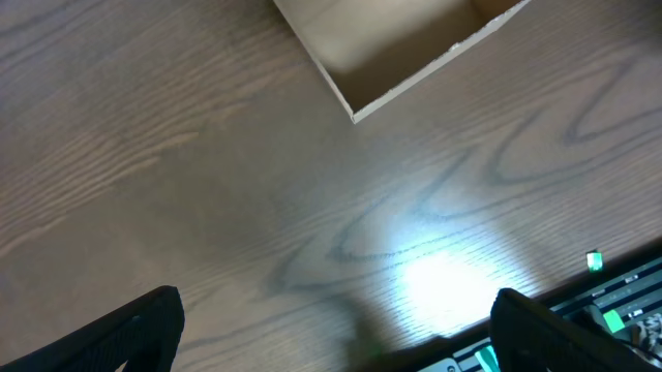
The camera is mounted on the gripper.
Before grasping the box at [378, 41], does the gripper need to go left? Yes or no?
No.
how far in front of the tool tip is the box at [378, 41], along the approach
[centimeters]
About 35.1 centimeters.
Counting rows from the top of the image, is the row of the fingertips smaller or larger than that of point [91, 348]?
Smaller.
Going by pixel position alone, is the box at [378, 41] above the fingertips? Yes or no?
Yes.
